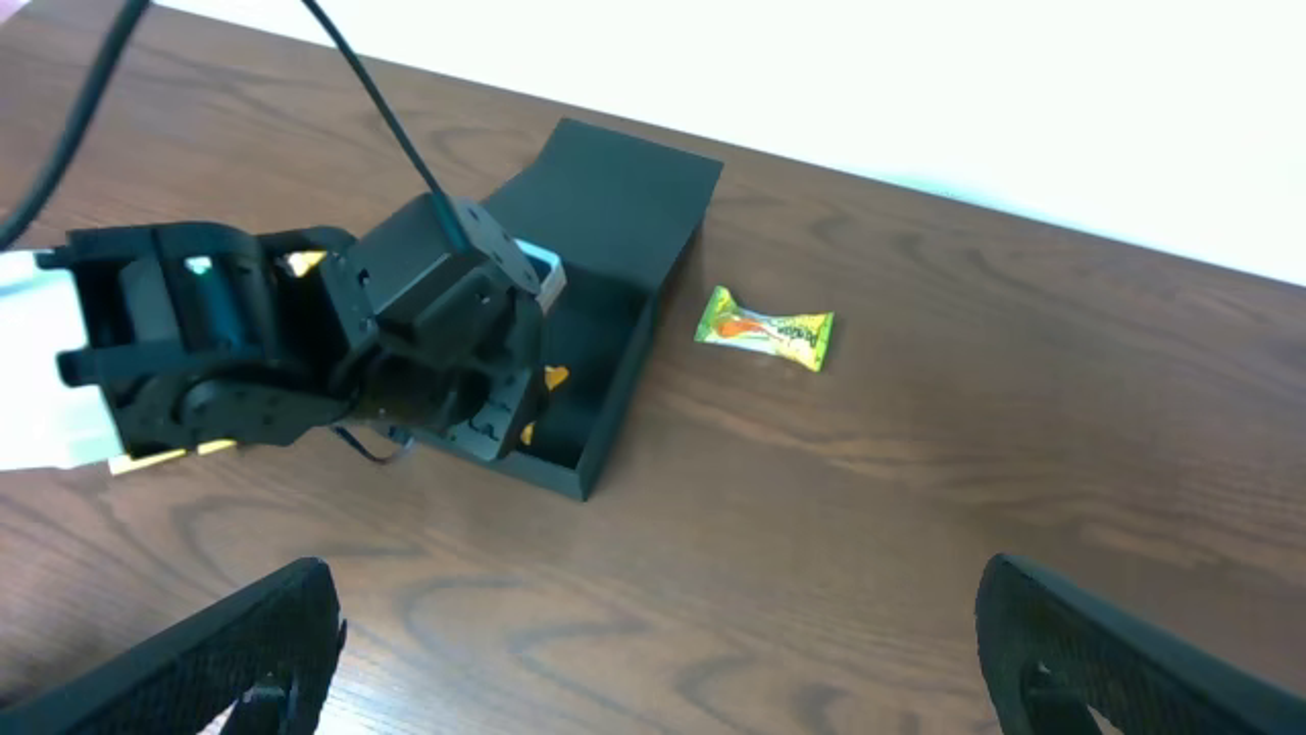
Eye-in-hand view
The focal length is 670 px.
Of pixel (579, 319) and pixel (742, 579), pixel (742, 579) is lower.
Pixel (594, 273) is 7.8 centimetres above the table.
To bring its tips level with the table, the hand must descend 46.8 centimetres.
